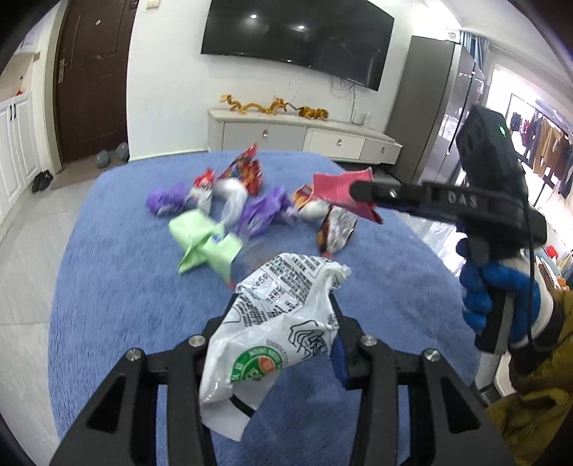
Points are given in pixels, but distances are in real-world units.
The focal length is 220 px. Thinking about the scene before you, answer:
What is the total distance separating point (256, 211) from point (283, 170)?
222mm

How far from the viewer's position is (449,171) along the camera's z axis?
207.1 centimetres

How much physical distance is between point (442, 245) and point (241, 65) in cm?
195.0

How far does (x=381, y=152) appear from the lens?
1.876m

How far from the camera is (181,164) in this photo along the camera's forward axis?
1.404ft

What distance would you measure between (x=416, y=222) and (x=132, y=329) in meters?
1.796

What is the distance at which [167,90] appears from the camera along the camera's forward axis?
105.8cm

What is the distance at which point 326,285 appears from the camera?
4.50 inches

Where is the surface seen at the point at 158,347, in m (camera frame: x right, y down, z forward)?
(-0.116, 0.098, 0.164)

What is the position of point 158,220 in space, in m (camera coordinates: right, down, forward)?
(-0.184, -0.032, 0.288)

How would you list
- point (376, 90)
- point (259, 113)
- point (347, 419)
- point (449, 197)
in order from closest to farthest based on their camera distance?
point (449, 197), point (347, 419), point (259, 113), point (376, 90)

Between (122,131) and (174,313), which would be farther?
(122,131)

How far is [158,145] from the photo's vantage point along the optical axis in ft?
4.260

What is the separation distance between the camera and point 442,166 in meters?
1.920

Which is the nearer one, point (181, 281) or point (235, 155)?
point (181, 281)

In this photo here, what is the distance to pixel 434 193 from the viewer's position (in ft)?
0.376

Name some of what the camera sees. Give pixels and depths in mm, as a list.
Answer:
- low sideboard [304,136]: 1462 mm
- white printed wrapper [279,323]: 90 mm
- blue rug [107,287]: 192 mm
- green wrapper [204,244]: 228 mm

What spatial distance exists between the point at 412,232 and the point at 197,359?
437 millimetres
